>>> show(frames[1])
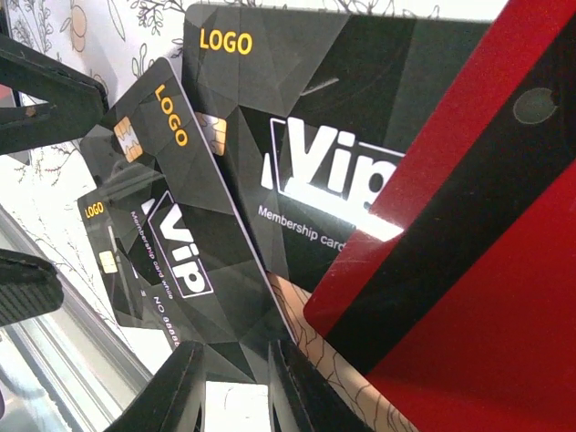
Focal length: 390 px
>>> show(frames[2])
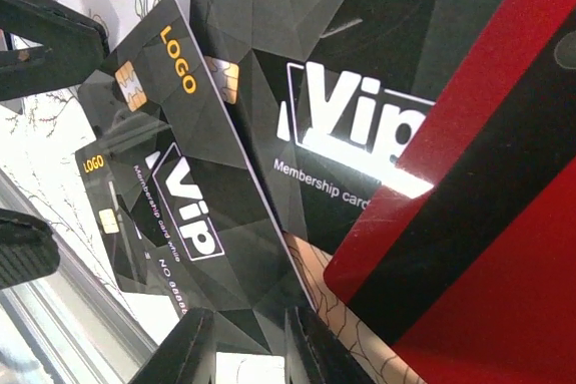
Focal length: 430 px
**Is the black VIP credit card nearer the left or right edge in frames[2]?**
left

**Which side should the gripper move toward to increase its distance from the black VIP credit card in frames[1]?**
right

